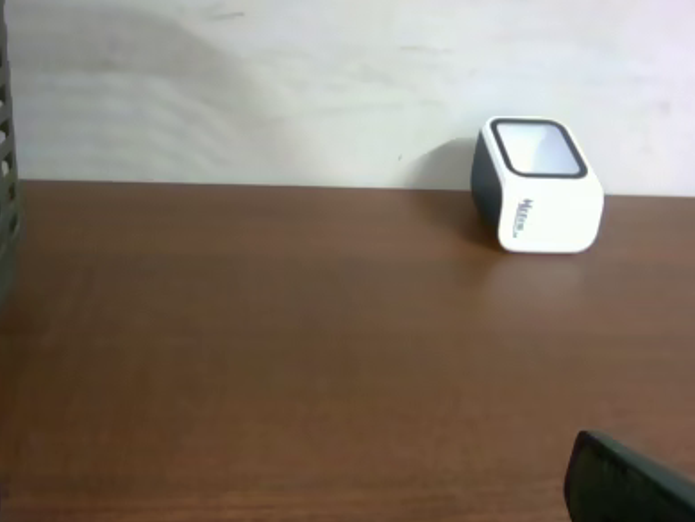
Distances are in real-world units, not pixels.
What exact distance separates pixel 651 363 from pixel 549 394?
9.1 centimetres

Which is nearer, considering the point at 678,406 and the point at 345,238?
the point at 678,406

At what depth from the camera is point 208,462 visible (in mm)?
304

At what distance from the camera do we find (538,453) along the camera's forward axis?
0.34 meters

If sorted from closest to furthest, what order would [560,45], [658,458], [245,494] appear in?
[245,494], [658,458], [560,45]

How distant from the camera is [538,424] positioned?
360 millimetres

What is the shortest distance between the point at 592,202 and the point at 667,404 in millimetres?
198

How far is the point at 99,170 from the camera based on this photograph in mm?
605

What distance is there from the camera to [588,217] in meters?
0.53

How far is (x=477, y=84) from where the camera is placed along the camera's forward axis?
0.61 metres

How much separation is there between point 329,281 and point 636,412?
23.0 cm

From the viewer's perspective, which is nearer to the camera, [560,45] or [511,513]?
[511,513]

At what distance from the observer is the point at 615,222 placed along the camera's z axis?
626 millimetres

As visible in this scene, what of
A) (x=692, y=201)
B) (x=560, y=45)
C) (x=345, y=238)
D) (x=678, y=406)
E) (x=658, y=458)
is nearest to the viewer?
(x=658, y=458)

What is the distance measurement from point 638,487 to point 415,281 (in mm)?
406

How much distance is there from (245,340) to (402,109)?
1.075ft

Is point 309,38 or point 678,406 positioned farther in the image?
point 309,38

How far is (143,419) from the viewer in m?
0.32

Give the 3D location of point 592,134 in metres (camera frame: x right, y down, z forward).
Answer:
(0.260, -0.135, 0.650)

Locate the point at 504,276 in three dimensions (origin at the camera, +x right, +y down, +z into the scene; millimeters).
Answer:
(131, 13, 508)

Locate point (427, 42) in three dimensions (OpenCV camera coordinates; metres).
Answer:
(0.077, -0.215, 0.580)

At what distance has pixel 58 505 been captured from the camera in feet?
0.89

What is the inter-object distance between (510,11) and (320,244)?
29.1cm
